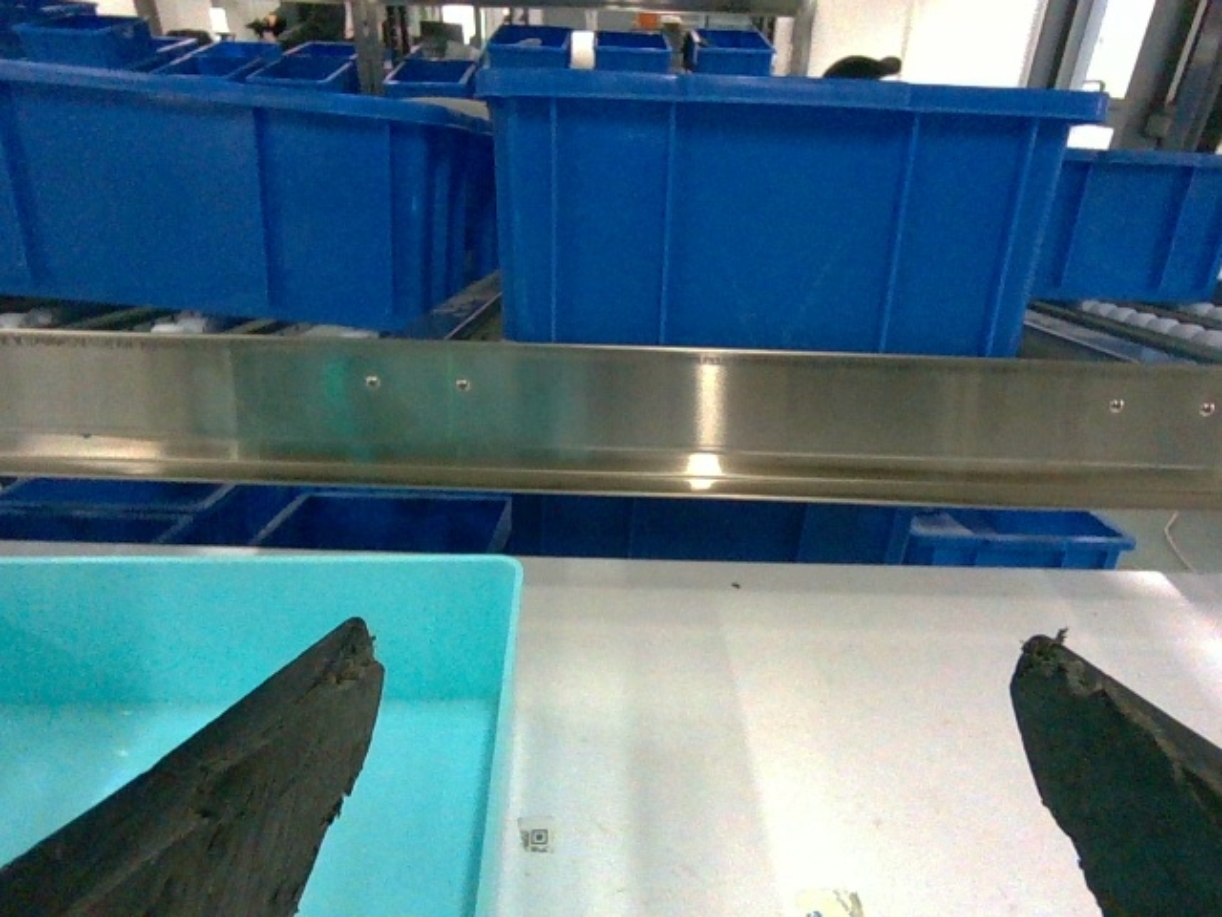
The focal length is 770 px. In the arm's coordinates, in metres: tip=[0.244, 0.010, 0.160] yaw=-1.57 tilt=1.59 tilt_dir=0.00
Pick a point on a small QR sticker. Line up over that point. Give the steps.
Small QR sticker: at (537, 833)
Spot straight below the gripper: below the picture
Offset right in the picture ≈ -0.050 m
Offset up in the picture ≈ 0.164 m
Picture right, in the arm's axes = (cos(yaw), sin(yaw)) = (cos(-1.57), sin(-1.57)) = (0.001, -1.000)
Picture up, in the arm's axes = (-sin(yaw), cos(yaw)) = (1.000, 0.001)
Move = offset right * picture right + offset up * picture up = -0.050 * (0.001, -1.000) + 0.164 * (1.000, 0.001) = (0.164, 0.050) m
New position = tip + move = (0.244, 0.010) + (0.164, 0.050) = (0.408, 0.060) m
Distance to move = sqrt(0.164^2 + 0.050^2) = 0.171 m
Lined up before moving (within 0.02 m)? 0.171 >= 0.02, so no
